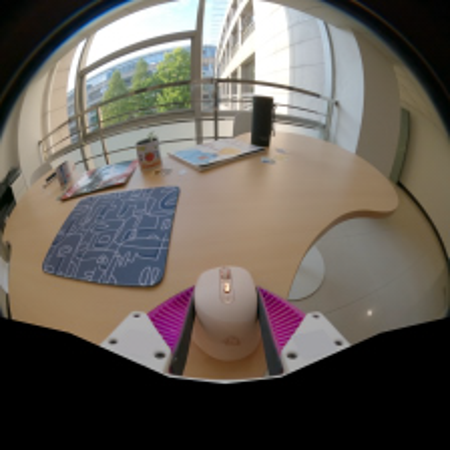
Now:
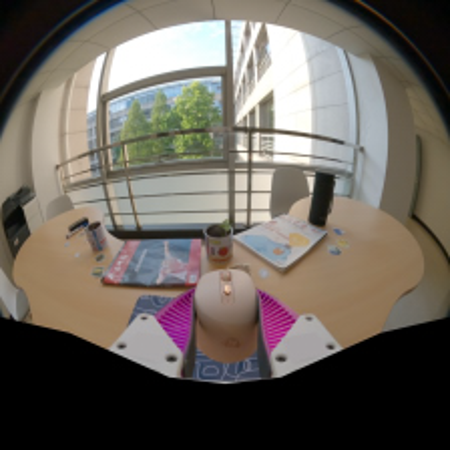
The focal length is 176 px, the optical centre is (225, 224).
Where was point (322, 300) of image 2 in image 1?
[234, 190]
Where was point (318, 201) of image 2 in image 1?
[257, 122]
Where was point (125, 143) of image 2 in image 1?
[99, 106]
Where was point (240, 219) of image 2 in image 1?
hidden
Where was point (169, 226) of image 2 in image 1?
hidden
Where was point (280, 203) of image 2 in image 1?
hidden
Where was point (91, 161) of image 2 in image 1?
[69, 129]
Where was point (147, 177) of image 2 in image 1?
[120, 133]
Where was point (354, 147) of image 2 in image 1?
[329, 101]
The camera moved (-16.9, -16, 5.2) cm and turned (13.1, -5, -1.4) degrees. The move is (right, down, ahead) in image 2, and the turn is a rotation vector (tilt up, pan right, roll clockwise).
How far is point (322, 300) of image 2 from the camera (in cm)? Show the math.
In image 1: (234, 190)
Lens distortion: too large to triangulate
Depth ≈ 33.0 cm
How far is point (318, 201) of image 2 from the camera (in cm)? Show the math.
In image 1: (257, 122)
Lens distortion: too large to triangulate
Depth ≈ 59.7 cm
